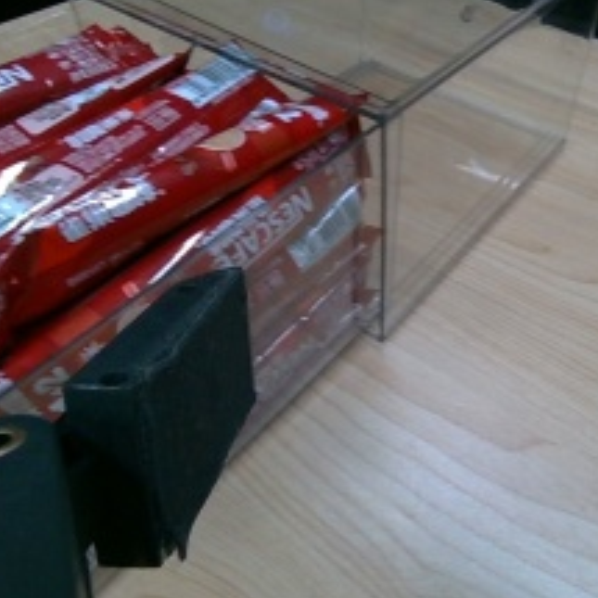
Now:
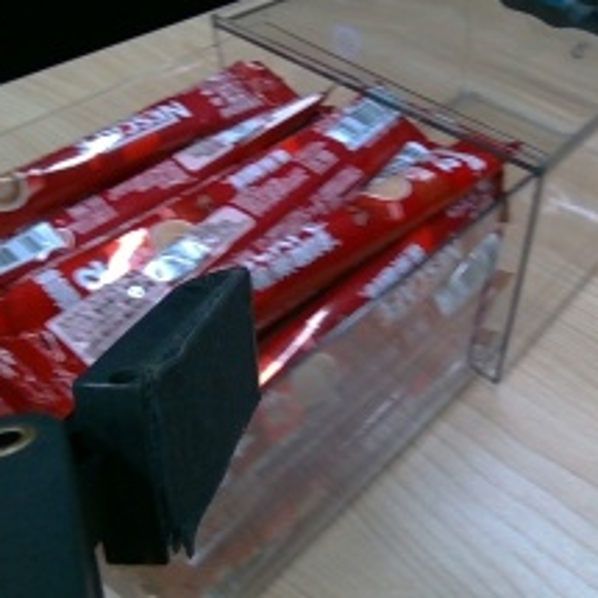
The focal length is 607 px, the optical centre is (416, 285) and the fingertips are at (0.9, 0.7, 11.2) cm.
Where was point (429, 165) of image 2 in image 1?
[270, 116]
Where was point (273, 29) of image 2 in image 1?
out of view
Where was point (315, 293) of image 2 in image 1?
[143, 246]
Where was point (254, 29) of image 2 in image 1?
out of view
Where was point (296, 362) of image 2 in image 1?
[117, 314]
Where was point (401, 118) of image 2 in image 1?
[257, 76]
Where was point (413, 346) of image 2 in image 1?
[267, 300]
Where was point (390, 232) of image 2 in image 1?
[226, 182]
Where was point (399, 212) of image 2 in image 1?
[231, 162]
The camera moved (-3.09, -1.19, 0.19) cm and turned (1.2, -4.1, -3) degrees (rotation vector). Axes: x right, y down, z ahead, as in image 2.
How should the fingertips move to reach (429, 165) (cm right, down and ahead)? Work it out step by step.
Match in image 1: (270, 116)
Lens distortion: small
Without the rotation = (270, 116) rotated by (-1.2, 4.1, 3) degrees = (324, 126)
Disparity in x = 324 - 429 = -105 px
Pixels from centre = 324 - 416 = -92 px
Depth = (focal length × move right - pixels from centre × move ahead) / disparity = (607 × (-3.09) - (-92) × 0.19) / (-105) = (-1875.63 - (-17.48)) / (-105) = -1858.15 / (-105) = 17.7 cm
Right of the camera = (x - centre x) × depth / focal length = (429 - 416) × 17.7 / 607 = 0.4 cm
Down from the camera = (y - centre y) × depth / focal length = (165 - 285) × 17.7 / 607 = -3.5 cm
From the fingertips = (right, down, depth) - fingertips = (0.4, -3.5, 17.7) - (0.9, 0.7, 11.2) = (-0.5, -4.2, 6.5) cm
Would the fingertips close on that exact spot? no
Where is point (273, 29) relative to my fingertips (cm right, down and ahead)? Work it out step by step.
Match in image 1: out of view, so can't triangulate
Estimated depth ≈ 24.7 cm
Right of the camera = (x - centre x) × depth / focal length = (273 - 416) × 24.7 / 607 = -5.8 cm
Down from the camera = (y - centre y) × depth / focal length = (29 - 285) × 24.7 / 607 = -10.4 cm
From the fingertips = (right, down, depth) - fingertips = (-5.8, -10.4, 24.7) - (0.9, 0.7, 11.2) = (-6.7, -11.1, 13.5) cm
Would the fingertips close on that exact spot? no
